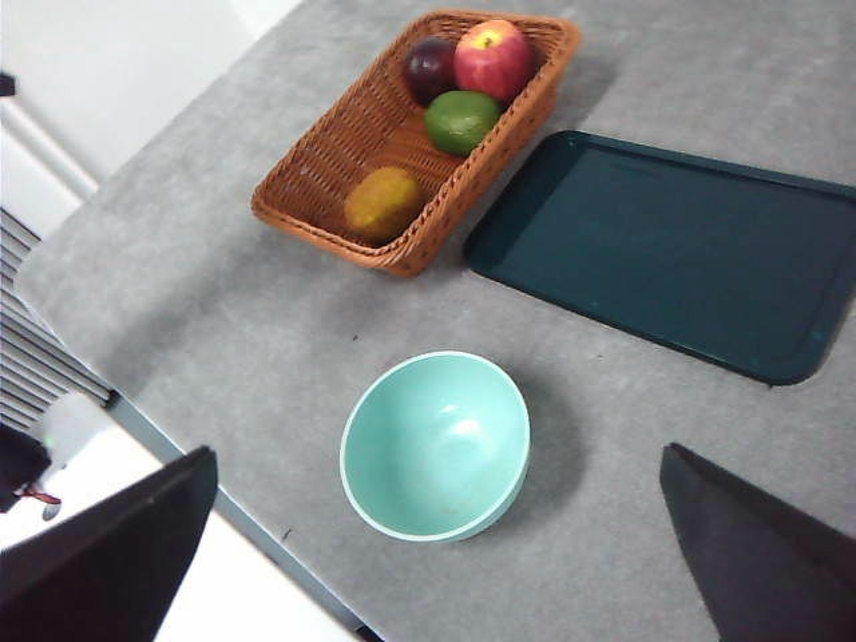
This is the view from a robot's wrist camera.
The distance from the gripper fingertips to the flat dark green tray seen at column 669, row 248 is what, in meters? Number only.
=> 0.367
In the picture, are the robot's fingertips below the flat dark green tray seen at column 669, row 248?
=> yes
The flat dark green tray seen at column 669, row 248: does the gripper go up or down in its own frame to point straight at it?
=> down
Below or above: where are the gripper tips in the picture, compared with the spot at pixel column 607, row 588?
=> above
